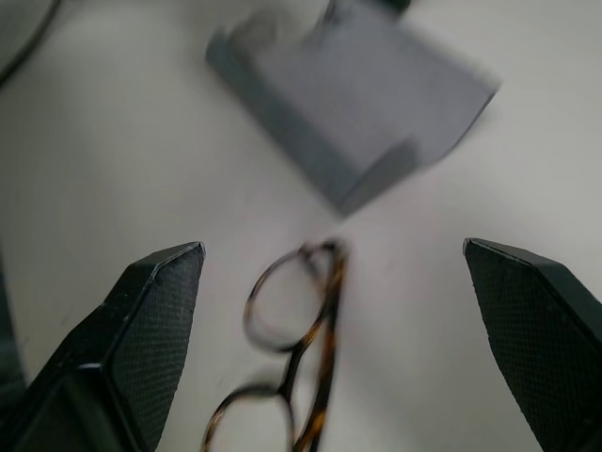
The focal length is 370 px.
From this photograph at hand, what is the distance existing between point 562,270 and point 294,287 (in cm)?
12.7

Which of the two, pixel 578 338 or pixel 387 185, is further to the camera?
pixel 387 185

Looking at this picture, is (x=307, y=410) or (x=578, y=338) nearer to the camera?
(x=578, y=338)

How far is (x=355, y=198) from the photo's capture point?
0.687ft

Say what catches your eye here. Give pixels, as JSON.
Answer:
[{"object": "glasses", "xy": [291, 352]}]

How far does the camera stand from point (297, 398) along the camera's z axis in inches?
6.27

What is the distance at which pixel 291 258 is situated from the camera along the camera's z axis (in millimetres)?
194

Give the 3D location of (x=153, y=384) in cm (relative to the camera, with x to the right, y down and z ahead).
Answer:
(-2.6, 2.9, 6.8)

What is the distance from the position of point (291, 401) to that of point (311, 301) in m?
0.04

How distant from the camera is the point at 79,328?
6.1cm

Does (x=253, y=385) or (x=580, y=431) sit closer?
(x=580, y=431)

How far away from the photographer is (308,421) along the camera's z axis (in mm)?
155

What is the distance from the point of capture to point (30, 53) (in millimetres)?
293

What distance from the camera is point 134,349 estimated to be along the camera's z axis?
0.06 meters

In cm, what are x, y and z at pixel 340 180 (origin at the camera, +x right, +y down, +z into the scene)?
(2.5, -2.6, 21.6)

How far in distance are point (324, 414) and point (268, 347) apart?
3.8cm

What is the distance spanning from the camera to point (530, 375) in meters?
0.07
